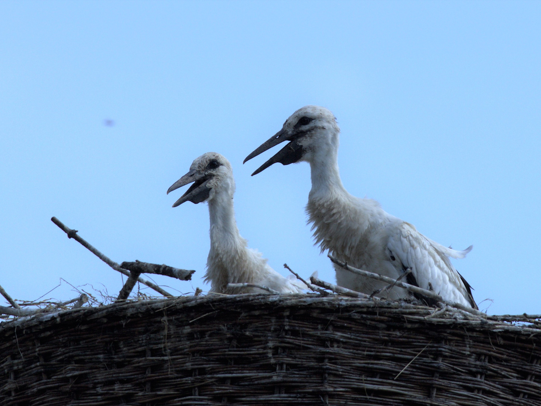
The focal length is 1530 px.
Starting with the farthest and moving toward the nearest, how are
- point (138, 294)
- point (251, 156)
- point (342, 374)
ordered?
1. point (251, 156)
2. point (138, 294)
3. point (342, 374)

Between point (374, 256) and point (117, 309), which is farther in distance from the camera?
point (374, 256)

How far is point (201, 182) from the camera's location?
40.1 ft

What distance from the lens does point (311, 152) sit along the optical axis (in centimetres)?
1151

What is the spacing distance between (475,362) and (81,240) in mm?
2682

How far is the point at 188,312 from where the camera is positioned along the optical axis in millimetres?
7533

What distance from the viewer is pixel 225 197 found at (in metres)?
12.1

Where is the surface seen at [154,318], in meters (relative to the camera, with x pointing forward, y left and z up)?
(7.62, 0.58, -0.58)

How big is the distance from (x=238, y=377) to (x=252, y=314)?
323 millimetres

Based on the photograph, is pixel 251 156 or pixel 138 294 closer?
pixel 138 294

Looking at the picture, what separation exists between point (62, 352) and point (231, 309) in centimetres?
101

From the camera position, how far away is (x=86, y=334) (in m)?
7.81

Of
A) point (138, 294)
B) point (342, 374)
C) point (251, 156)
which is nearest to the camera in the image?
point (342, 374)

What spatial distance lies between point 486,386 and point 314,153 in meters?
4.24

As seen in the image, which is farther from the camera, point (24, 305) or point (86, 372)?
point (24, 305)

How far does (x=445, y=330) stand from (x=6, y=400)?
2392 mm

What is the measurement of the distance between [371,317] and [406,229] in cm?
323

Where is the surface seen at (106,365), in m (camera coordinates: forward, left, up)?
(7.70, 0.83, -0.81)

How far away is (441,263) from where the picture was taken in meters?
10.9

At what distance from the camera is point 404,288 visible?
814 centimetres

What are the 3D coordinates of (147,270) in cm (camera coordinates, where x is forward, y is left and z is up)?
(739, 59, -33)

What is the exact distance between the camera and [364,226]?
35.1 ft

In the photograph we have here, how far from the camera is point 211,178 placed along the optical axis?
12166mm
